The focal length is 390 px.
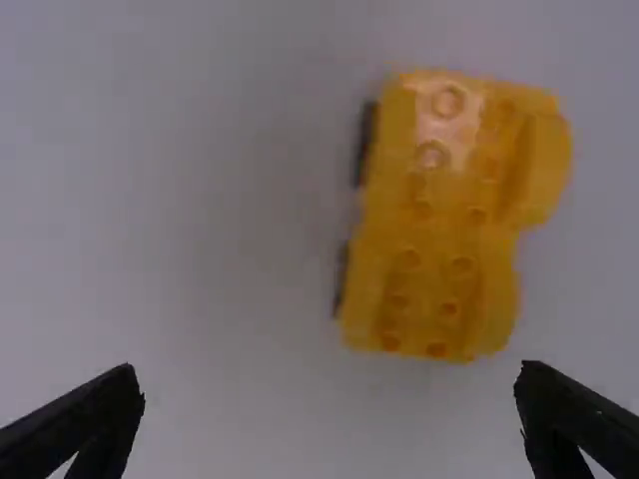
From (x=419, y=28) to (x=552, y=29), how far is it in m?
0.042

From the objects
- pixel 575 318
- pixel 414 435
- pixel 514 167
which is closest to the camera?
pixel 514 167

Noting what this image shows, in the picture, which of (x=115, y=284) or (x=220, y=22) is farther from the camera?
(x=115, y=284)

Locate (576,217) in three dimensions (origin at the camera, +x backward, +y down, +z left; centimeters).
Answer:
(-14.3, -1.0, -9.2)

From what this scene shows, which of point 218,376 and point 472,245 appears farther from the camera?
point 218,376

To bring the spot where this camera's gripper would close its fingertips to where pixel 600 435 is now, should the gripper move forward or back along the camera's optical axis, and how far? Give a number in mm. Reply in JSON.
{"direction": "back", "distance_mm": 28}

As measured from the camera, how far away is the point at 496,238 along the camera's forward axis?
4.77 inches

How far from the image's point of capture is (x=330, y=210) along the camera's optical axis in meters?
0.147

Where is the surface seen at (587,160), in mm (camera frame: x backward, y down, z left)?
(-136, -29, -92)

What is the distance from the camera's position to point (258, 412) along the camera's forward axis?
0.592 feet

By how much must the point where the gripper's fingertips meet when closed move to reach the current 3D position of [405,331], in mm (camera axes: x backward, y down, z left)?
(-36, -5, -26)

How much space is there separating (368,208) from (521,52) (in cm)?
7.2

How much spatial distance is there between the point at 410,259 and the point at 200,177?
0.271ft

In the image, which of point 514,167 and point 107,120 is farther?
point 107,120

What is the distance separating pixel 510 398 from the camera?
17.1cm

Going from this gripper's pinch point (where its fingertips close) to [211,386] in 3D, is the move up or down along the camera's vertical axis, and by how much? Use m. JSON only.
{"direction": "down", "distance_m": 0.031}

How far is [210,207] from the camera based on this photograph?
0.149 metres

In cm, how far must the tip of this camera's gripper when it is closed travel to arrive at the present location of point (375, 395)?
8.9

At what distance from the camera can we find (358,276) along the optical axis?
0.409 feet

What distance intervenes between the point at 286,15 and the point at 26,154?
11.0 cm

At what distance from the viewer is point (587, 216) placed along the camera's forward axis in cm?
14.3

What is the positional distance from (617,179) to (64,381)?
0.811 ft

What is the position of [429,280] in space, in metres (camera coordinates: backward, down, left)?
(-0.125, 0.012, -0.033)

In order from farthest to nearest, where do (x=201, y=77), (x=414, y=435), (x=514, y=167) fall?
(x=414, y=435)
(x=201, y=77)
(x=514, y=167)

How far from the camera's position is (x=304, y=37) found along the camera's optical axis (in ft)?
0.420

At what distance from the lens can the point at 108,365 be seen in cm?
17.6

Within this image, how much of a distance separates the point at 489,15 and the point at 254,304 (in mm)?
134
